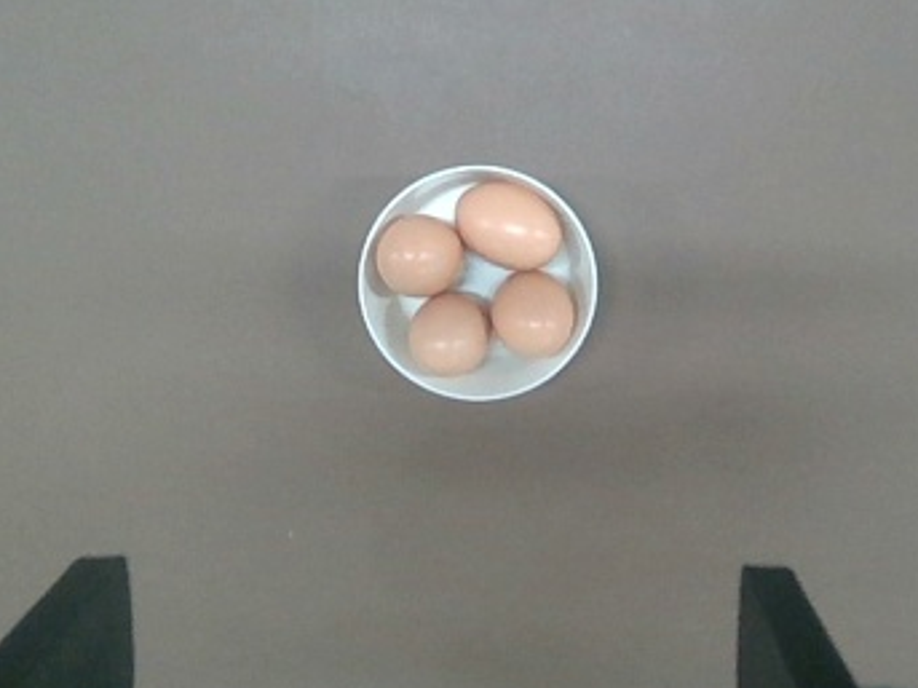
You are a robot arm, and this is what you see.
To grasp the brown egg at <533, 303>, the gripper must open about 4.0 centimetres.
